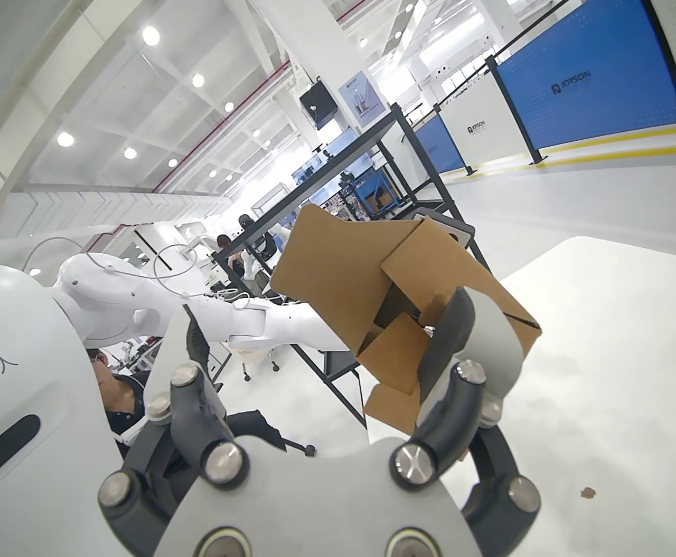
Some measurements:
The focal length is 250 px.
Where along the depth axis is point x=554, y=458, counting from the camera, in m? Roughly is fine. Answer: Approximately 0.27 m.
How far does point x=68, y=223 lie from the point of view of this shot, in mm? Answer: Maybe 4135 mm.
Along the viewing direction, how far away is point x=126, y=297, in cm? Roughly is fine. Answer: The camera is 38 cm from point x=126, y=297.
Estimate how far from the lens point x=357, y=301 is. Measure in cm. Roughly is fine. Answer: Close to 12 cm.
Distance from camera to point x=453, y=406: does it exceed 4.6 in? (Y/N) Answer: N
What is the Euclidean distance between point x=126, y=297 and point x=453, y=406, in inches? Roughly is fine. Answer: They're about 18 in apart.
